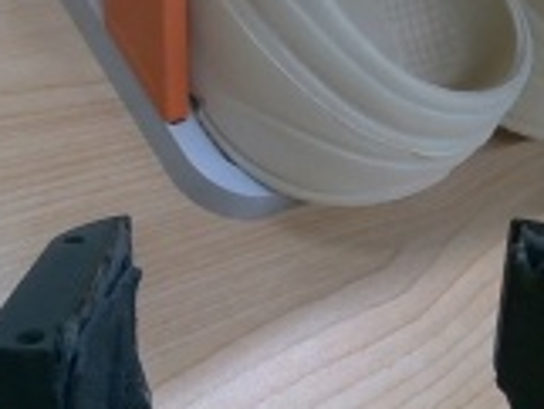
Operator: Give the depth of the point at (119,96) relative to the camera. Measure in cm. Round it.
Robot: 22 cm.
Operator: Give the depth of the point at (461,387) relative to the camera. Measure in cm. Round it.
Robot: 22 cm.
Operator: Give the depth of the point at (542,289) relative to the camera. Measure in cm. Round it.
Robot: 9 cm.
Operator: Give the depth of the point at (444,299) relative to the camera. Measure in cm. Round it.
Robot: 23 cm.
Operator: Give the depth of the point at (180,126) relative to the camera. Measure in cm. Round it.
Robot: 21 cm.
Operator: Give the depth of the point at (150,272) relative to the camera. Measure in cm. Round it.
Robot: 19 cm.
